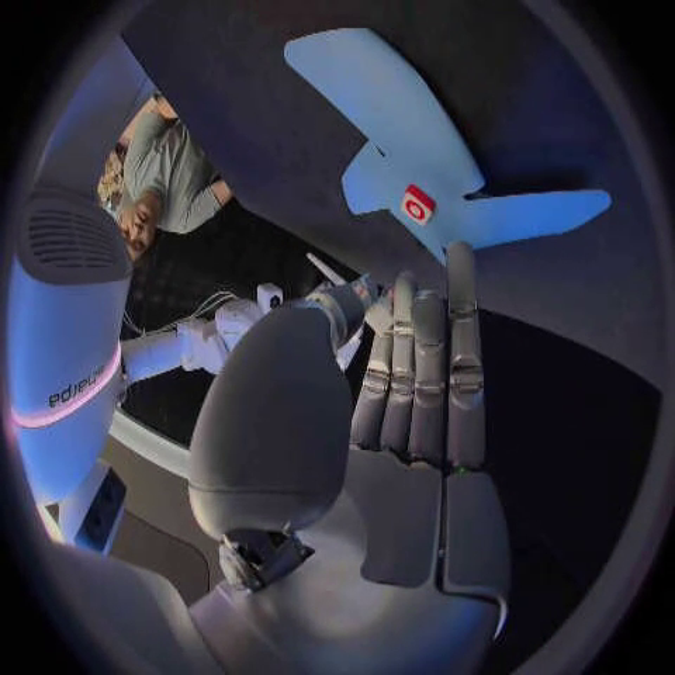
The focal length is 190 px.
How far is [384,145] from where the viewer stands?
0.349 ft

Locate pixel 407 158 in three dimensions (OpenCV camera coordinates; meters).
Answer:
(0.048, -0.101, 0.105)

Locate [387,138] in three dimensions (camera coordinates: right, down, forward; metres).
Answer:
(0.033, -0.108, 0.099)

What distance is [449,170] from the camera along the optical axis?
92 millimetres

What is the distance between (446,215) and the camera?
126 millimetres

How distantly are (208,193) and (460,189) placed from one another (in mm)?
940

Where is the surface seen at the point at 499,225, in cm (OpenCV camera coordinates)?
(11.8, -6.6, 9.9)

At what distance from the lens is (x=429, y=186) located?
0.374ft

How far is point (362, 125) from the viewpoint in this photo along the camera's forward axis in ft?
0.322

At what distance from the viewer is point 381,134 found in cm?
9.8

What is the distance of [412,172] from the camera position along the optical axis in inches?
4.45

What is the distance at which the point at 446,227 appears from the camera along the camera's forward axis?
0.447 ft

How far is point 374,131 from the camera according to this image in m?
0.098
